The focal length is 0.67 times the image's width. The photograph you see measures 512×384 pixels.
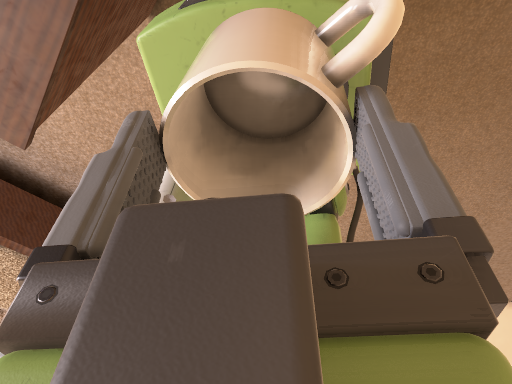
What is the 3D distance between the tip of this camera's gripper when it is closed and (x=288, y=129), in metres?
0.076

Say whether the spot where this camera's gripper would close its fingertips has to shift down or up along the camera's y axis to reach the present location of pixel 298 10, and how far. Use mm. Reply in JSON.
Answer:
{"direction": "up", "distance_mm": 170}

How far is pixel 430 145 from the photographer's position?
161.2 cm

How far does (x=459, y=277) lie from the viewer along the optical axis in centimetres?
6.5

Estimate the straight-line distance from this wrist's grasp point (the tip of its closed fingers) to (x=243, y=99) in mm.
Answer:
67

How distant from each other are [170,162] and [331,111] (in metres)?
0.095

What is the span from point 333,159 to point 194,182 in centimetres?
7.2

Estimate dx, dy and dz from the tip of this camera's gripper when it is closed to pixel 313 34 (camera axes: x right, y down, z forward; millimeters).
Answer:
(29, -47, 14)

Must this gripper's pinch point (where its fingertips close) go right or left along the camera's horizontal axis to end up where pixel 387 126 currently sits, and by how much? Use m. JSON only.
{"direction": "right", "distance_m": 0.045}

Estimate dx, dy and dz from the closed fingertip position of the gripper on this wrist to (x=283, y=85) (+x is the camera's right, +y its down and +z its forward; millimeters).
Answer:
(17, -34, 52)

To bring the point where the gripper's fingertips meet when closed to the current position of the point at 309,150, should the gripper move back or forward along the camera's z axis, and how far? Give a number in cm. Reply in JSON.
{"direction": "forward", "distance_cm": 5.1}

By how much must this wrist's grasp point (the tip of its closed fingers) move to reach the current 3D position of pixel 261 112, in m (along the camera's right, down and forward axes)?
(0.004, -0.021, 0.065)

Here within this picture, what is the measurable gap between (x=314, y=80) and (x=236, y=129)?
107mm

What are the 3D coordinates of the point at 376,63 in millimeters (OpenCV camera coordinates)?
(173, -184, 501)

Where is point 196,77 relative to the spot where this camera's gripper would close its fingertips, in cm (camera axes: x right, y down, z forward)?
(-2.2, -1.4, -2.2)

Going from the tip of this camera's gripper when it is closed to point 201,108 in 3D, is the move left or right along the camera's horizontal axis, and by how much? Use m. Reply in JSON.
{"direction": "left", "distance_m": 0.031}

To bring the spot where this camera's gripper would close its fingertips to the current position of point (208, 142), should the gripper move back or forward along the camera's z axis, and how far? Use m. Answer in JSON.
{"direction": "forward", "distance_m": 0.049}

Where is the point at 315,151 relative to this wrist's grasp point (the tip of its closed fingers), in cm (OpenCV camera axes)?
(3.5, 0.6, 4.5)

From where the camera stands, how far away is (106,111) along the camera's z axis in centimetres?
164.9

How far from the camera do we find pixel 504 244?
2.019 metres
